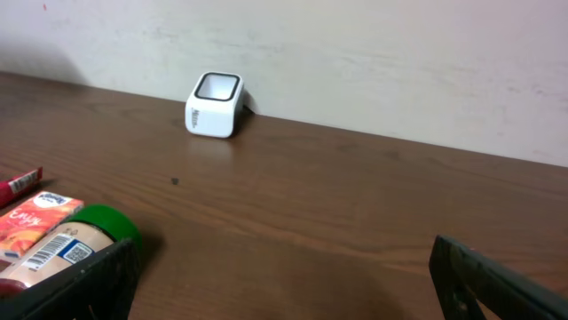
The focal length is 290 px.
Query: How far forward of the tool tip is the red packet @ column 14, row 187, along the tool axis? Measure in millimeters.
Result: The red packet @ column 14, row 187 is 213 mm ahead.
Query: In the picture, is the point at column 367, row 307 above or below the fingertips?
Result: The point at column 367, row 307 appears below the fingertips in the picture.
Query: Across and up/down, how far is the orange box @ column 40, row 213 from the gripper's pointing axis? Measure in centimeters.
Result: Shift 24.5 cm left and 9.9 cm down.
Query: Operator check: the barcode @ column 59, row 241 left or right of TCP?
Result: Going by the photo, left.
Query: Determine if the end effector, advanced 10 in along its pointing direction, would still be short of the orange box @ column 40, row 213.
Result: Nope.
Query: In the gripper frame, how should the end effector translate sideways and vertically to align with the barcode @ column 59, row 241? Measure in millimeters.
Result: Aligning the claw with the barcode @ column 59, row 241 in gripper coordinates takes 167 mm left and 74 mm down.
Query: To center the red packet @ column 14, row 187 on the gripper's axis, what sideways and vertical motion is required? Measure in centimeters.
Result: Move the gripper 31.1 cm left and 9.6 cm down.
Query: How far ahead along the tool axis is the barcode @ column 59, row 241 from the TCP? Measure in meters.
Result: 0.096 m or so.
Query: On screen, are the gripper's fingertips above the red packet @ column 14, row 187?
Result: Nope.
